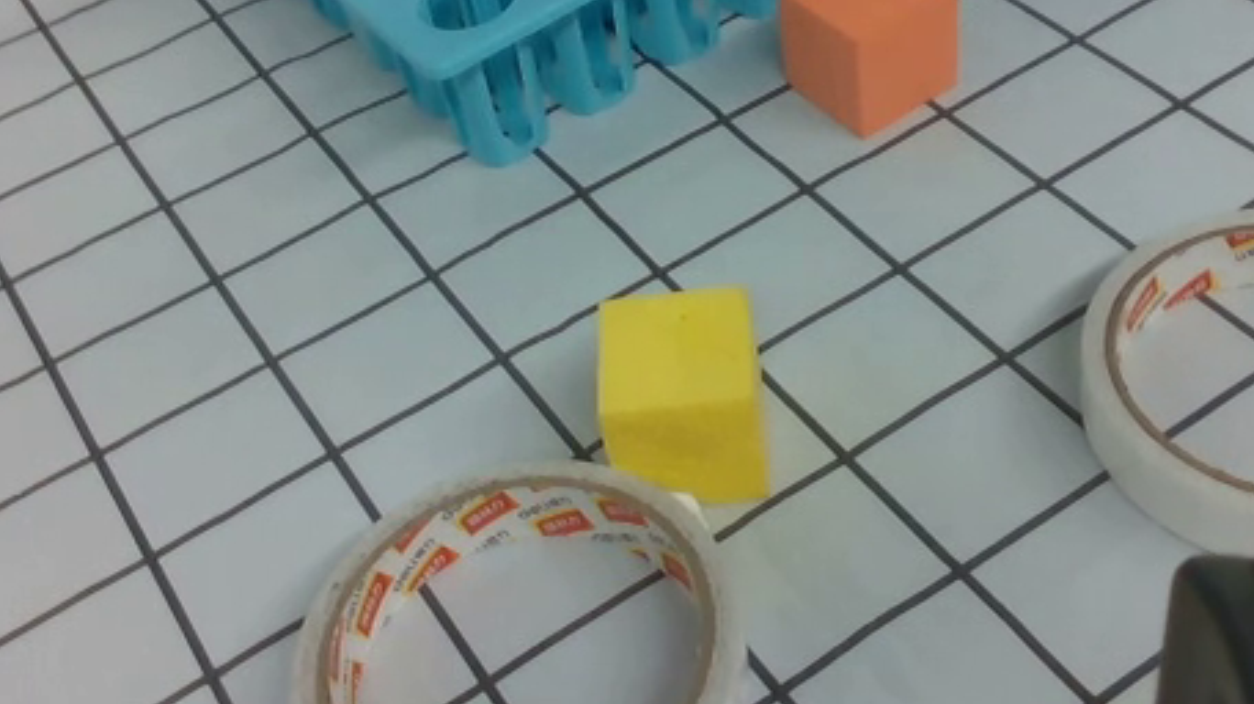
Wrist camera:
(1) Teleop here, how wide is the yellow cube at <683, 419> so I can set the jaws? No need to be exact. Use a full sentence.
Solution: Measured across, the yellow cube at <683, 419> comes to 3 centimetres.
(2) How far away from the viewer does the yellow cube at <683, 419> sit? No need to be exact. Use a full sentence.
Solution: From the viewpoint of this photo, the yellow cube at <683, 419> is 36 centimetres away.
